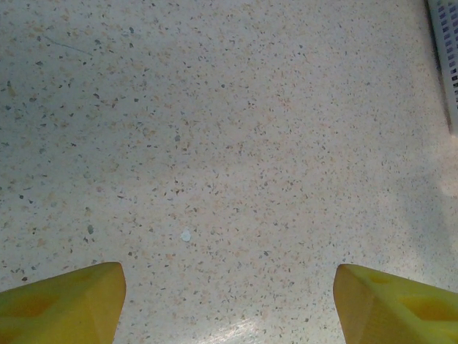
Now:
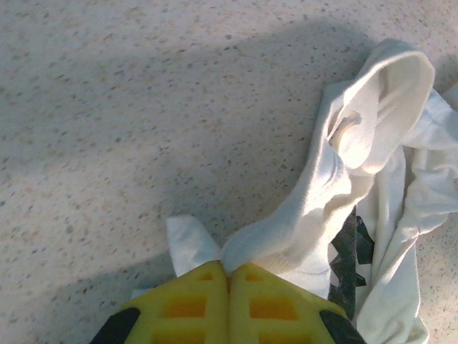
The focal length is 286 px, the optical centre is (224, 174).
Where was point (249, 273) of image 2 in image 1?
on the gripper
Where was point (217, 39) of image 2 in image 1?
[294, 45]
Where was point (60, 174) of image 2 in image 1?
[180, 94]
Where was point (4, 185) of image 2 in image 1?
[141, 87]
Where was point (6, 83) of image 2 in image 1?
[160, 18]
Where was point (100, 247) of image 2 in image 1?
[196, 160]
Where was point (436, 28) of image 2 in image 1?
[418, 91]
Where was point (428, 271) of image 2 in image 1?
[407, 264]
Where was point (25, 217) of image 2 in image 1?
[149, 116]
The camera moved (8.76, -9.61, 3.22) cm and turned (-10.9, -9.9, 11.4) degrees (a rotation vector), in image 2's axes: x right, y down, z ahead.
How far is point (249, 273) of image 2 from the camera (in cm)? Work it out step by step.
Same point in image 1: it moves with the camera, so can't triangulate
Depth ~ 8.1 cm
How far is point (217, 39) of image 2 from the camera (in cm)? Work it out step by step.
Same point in image 1: (294, 45)
Lens distortion: small
Without the rotation = (294, 45) rotated by (10.9, 9.9, -11.4) degrees = (323, -57)
Parallax in x = 323 - 217 = 106 px
Pixels from centre = 323 - 224 = 99 px
Depth = (focal length * move right - pixels from centre * move ahead) / parallax = (286 * 8.76 - 99 * 3.22) / 106 = (2505.36 - 318.78) / 106 = 2186.58 / 106 = 20.6 cm
